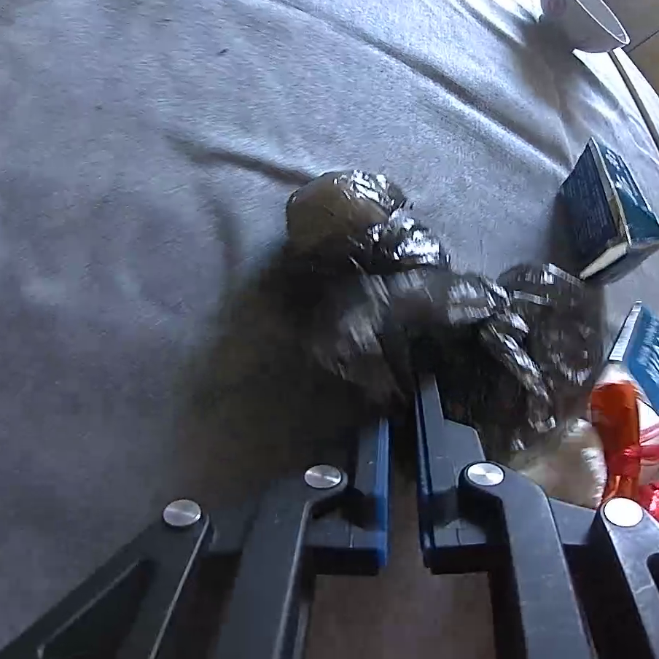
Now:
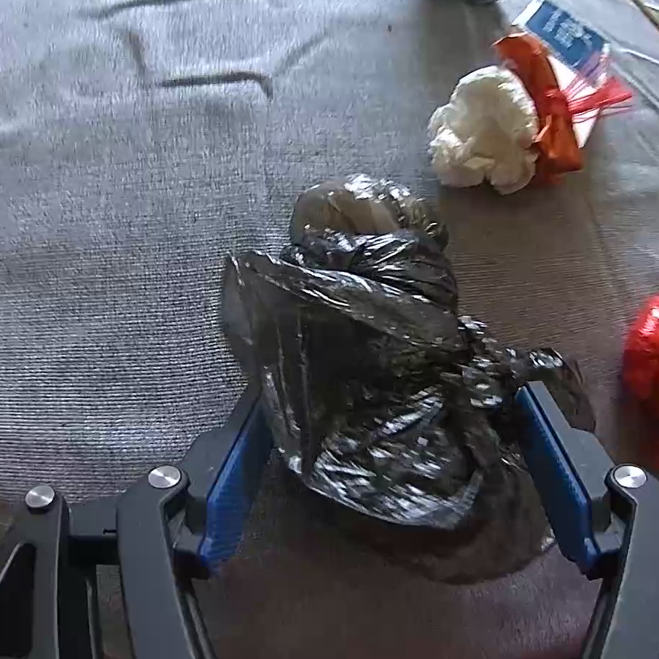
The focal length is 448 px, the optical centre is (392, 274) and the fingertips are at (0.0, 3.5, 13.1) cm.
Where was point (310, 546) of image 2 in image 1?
out of view
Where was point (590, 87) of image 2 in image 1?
out of view
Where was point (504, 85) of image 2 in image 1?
[588, 450]
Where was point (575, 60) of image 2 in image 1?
out of view
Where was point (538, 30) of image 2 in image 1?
[634, 365]
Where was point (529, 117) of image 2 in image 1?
[600, 486]
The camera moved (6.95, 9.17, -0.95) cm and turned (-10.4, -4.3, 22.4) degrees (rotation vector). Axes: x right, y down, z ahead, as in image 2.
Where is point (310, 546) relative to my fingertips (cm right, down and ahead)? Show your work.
In image 1: out of view, so can't triangulate
Depth by eye ≈ 12.5 cm
Right of the camera ≈ -2.7 cm
Down from the camera ≈ 8.9 cm
Offset = (right, down, depth) - fingertips = (-2.7, 8.9, 12.5) - (0.0, 3.5, 13.1) = (-2.7, 5.4, -0.6) cm
Between the fingers? no
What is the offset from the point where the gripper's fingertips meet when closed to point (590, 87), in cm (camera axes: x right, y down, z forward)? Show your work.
In image 1: out of view, so can't triangulate
Depth by eye ≈ 18.7 cm
Right of the camera ≈ 9.5 cm
Down from the camera ≈ -9.0 cm
Offset = (right, down, depth) - fingertips = (9.5, -9.0, 18.7) - (0.0, 3.5, 13.1) = (9.5, -12.5, 5.6) cm
Between the fingers? no
